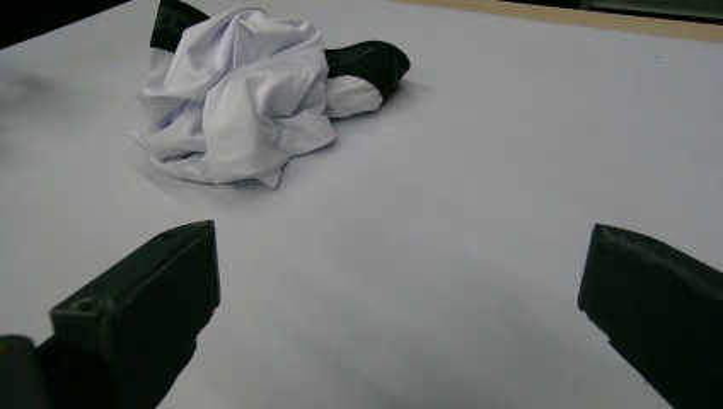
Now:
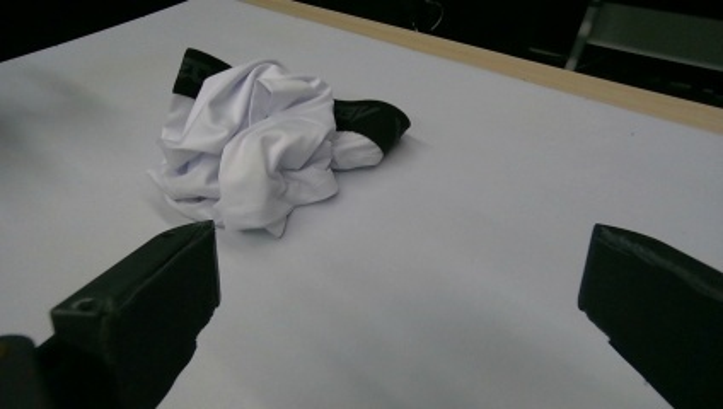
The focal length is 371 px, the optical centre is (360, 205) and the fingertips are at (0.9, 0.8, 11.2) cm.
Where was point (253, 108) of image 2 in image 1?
[237, 53]
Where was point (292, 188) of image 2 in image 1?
[285, 136]
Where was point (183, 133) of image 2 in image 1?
[164, 85]
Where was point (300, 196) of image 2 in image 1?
[295, 145]
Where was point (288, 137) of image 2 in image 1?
[275, 77]
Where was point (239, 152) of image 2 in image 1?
[223, 95]
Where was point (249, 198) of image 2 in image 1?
[237, 144]
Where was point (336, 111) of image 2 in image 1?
[329, 57]
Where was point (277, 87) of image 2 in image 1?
[261, 29]
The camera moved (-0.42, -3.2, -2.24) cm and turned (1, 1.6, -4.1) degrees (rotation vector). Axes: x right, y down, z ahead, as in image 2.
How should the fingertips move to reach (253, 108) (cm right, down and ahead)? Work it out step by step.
In image 1: (237, 53)
Lens distortion: small
Without the rotation = (237, 53) rotated by (-1, -1.6, 4.1) degrees = (237, 50)
Disparity in y = 50 − 108 = -58 px
Pixels from centre = 50 − 205 = -155 px
Depth = (focal length × move down − pixels from centre × move ahead) / disparity = (371 × (-3.2) − (-155) × (-2.24)) / (-58) = (-1187.2 − 347.2) / (-58) = -1534.4 / (-58) = 26.5 cm
Right of the camera = (x − centre x) × depth / focal length = (253 − 360) × 26.5 / 371 = -7.6 cm
Down from the camera = (y − centre y) × depth / focal length = (108 − 205) × 26.5 / 371 = -6.9 cm
Offset = (right, down, depth) − fingertips = (-7.6, -6.9, 26.5) − (0.9, 0.8, 11.2) = (-8.5, -7.7, 15.3) cm
Would closing now pinch that exact spot? no
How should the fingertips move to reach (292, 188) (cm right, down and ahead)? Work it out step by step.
In image 1: (285, 136)
Lens distortion: small
Without the rotation = (285, 136) rotated by (-1, -1.6, 4.1) degrees = (279, 137)
Disparity in y = 137 − 188 = -51 px
Pixels from centre = 137 − 205 = -68 px
Depth = (focal length × move down − pixels from centre × move ahead) / disparity = (371 × (-3.2) − (-68) × (-2.24)) / (-51) = (-1187.2 − 152.32) / (-51) = -1339.52 / (-51) = 26.3 cm
Right of the camera = (x − centre x) × depth / focal length = (292 − 360) × 26.3 / 371 = -4.8 cm
Down from the camera = (y − centre y) × depth / focal length = (188 − 205) × 26.3 / 371 = -1.2 cm
Offset = (right, down, depth) − fingertips = (-4.8, -1.2, 26.3) − (0.9, 0.8, 11.2) = (-5.7, -2.0, 15.1) cm
Would closing now pinch that exact spot? no
